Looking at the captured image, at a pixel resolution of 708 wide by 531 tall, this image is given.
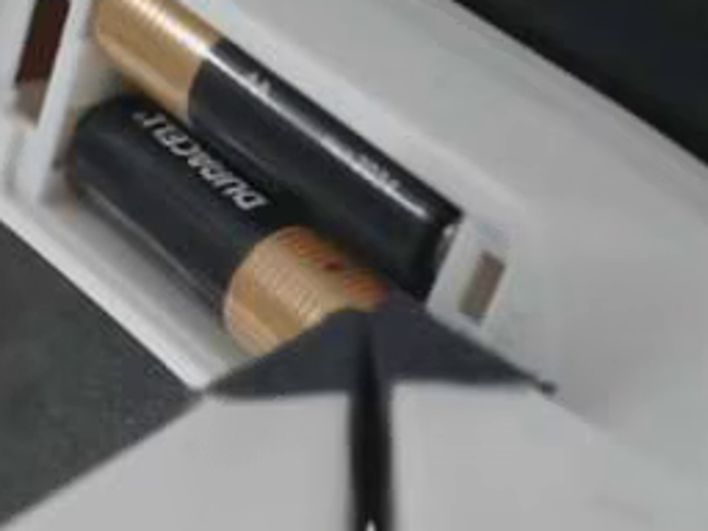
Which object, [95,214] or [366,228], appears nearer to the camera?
[366,228]

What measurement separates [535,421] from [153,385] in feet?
0.431

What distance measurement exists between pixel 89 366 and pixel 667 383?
0.099 m

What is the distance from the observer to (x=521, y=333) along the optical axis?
150mm

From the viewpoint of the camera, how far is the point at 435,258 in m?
0.158

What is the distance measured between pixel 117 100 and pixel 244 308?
0.109 ft

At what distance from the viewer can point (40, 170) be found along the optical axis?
0.626 ft

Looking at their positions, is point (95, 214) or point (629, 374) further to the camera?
point (95, 214)

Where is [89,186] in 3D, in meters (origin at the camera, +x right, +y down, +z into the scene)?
(-0.028, -0.008, 0.189)

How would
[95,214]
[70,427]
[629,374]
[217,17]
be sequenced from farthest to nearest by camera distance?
[70,427] > [95,214] > [217,17] > [629,374]

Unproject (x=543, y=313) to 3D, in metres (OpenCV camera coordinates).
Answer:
(0.016, 0.004, 0.149)

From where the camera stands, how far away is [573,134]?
156 millimetres

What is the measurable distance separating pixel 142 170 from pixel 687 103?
55 mm

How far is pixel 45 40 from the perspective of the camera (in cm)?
19.0

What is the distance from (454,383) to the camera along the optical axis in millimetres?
99

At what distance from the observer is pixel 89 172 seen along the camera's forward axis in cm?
18.8

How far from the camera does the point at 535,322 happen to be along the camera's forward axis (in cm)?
14.9

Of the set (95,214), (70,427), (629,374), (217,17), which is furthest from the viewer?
(70,427)

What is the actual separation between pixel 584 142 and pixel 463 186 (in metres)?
0.012

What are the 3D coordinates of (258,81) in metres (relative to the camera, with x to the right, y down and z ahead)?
(-0.009, -0.017, 0.169)

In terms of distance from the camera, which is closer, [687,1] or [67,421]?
[687,1]

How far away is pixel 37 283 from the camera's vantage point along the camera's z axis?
0.231 metres
